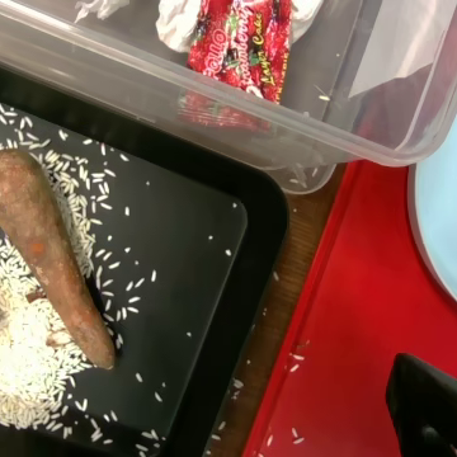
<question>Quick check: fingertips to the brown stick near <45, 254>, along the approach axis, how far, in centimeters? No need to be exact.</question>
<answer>I'd say 11 cm.</answer>
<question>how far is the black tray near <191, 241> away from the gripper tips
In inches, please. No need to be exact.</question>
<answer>approx 6 in</answer>
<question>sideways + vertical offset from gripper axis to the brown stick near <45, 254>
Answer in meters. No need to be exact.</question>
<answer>You'd move 0.07 m left and 0.03 m down.</answer>
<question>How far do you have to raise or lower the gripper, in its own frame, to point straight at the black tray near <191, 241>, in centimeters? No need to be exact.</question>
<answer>Move the gripper 4 cm down.</answer>
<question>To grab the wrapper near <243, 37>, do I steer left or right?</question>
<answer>Looks like right.</answer>
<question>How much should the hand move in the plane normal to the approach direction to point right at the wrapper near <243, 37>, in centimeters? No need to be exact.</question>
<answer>It's 3 cm right and 7 cm up in the gripper's frame.</answer>
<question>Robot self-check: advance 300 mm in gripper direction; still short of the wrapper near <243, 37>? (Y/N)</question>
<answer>N</answer>
